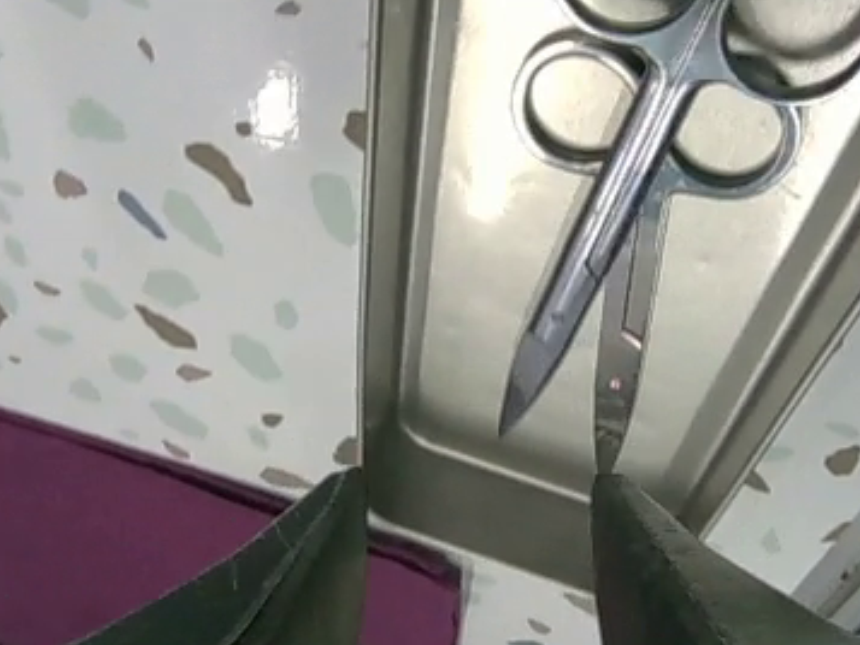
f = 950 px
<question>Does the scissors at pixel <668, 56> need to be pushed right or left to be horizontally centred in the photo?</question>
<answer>left</answer>
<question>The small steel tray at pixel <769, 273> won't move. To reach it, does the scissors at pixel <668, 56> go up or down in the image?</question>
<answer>down</answer>
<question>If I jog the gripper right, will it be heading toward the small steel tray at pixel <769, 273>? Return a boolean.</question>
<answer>true</answer>
